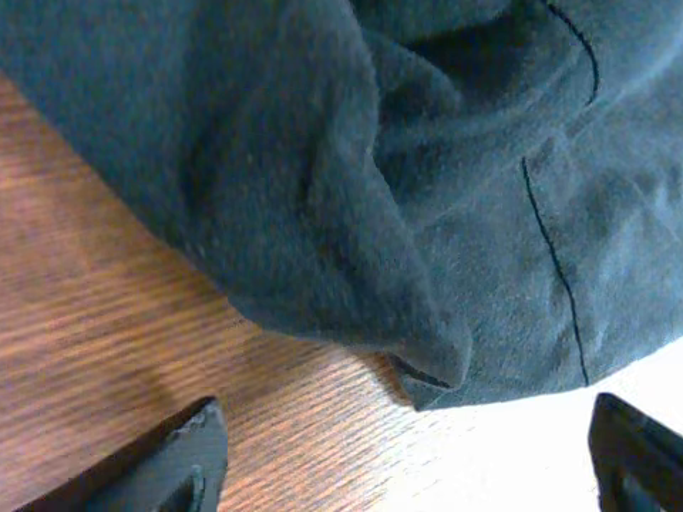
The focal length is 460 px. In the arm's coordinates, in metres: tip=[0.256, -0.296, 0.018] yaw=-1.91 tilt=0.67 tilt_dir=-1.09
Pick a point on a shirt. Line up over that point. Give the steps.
Shirt: pixel (446, 373)
Where the gripper would land: (351, 384)
Offset right in the picture ≈ 0.012 m
Offset up in the picture ≈ 0.007 m
Picture right, in the arm's axes = (cos(yaw), sin(yaw)) = (cos(-1.91), sin(-1.91)) = (-0.333, -0.943)
Picture up, in the arm's axes = (-sin(yaw), cos(yaw)) = (0.943, -0.333)
Move = offset right × picture right + offset up × picture up = 0.012 × (-0.333, -0.943) + 0.007 × (0.943, -0.333) = (0.003, -0.014) m
Goal = tip + move = (0.256, -0.296) + (0.003, -0.014) = (0.259, -0.310) m
Distance to move = √(0.003² + (-0.014)²) = 0.014 m
Lined up already (within 0.02 m)? 0.014 < 0.02, so yes
